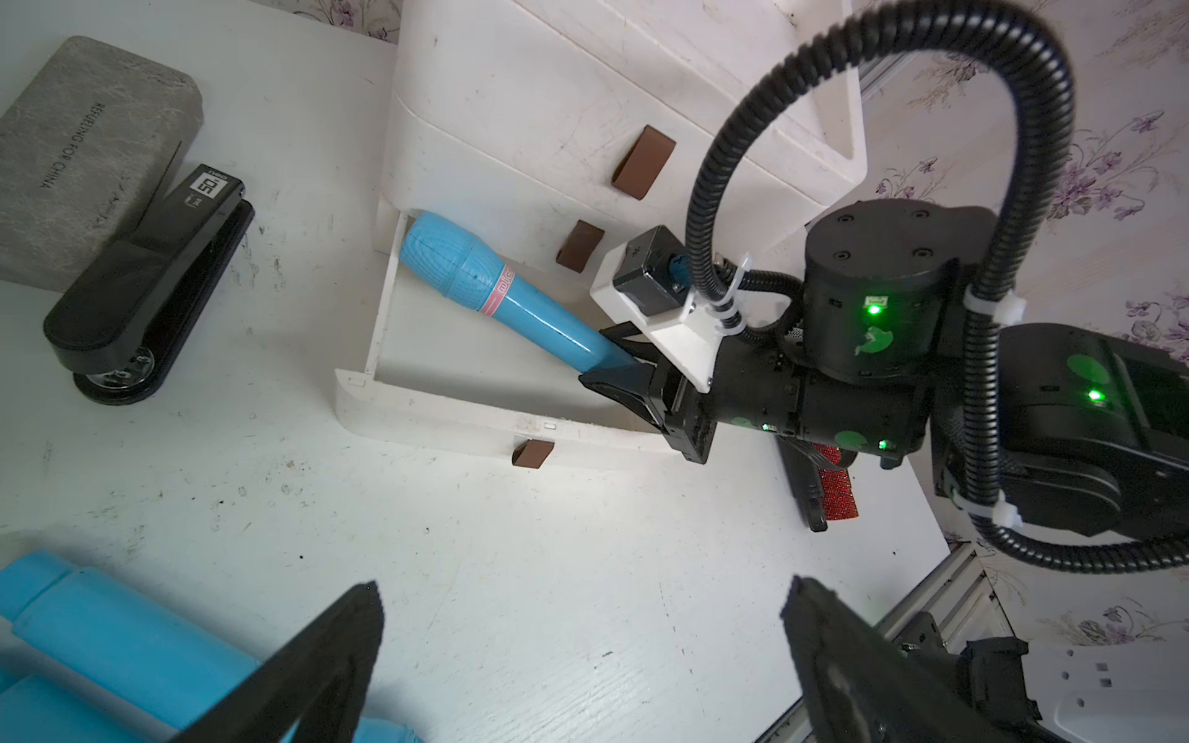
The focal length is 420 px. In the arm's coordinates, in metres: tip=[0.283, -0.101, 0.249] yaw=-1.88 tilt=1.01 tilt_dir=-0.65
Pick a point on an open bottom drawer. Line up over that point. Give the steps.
Open bottom drawer: at (450, 412)
Spot straight below the gripper: (425, 591)
Error right in the picture ≈ -0.011 m (as if seen from straight overhead; perspective puts the point's pixel right of the landing spot)
Error up in the picture ≈ 0.097 m
Picture right, in the arm's axes = (cos(yaw), sin(yaw)) = (cos(-1.88), sin(-1.88)) = (-0.304, -0.953)
Picture up, in the arm's axes = (-sin(yaw), cos(yaw)) = (0.953, -0.304)
Move = error right · picture right + error up · picture up = -0.011 · (-0.304, -0.953) + 0.097 · (0.953, -0.304) = (0.096, -0.019) m
Target = tip + move = (0.283, -0.101) + (0.096, -0.019) = (0.379, -0.120) m
Length of the move = √(0.096² + (-0.019)²) = 0.098 m
Lined up before moving (within 0.02 m)? 0.098 ≥ 0.02, so no
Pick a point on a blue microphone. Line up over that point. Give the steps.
Blue microphone: at (490, 289)
Spot straight below the gripper: (425, 591)
Error right in the picture ≈ -0.003 m
Error up in the picture ≈ 0.164 m
Picture right, in the arm's axes = (cos(yaw), sin(yaw)) = (cos(-1.88), sin(-1.88)) = (-0.304, -0.953)
Picture up, in the arm's axes = (-sin(yaw), cos(yaw)) = (0.953, -0.304)
Move = error right · picture right + error up · picture up = -0.003 · (-0.304, -0.953) + 0.164 · (0.953, -0.304) = (0.157, -0.047) m
Target = tip + move = (0.283, -0.101) + (0.157, -0.047) = (0.440, -0.148) m
Length of the move = √(0.157² + (-0.047)²) = 0.164 m
Lined up before moving (within 0.02 m)? 0.164 ≥ 0.02, so no
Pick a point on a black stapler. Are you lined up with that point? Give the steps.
Black stapler: at (148, 289)
Spot straight below the gripper: (425, 591)
Error right in the picture ≈ -0.175 m
Error up in the picture ≈ 0.139 m
Picture right, in the arm's axes = (cos(yaw), sin(yaw)) = (cos(-1.88), sin(-1.88)) = (-0.304, -0.953)
Picture up, in the arm's axes = (-sin(yaw), cos(yaw)) = (0.953, -0.304)
Move = error right · picture right + error up · picture up = -0.175 · (-0.304, -0.953) + 0.139 · (0.953, -0.304) = (0.186, 0.125) m
Target = tip + move = (0.283, -0.101) + (0.186, 0.125) = (0.469, 0.024) m
Length of the move = √(0.186² + 0.125²) = 0.224 m
Lined up (within 0.02 m)? 0.224 ≥ 0.02, so no
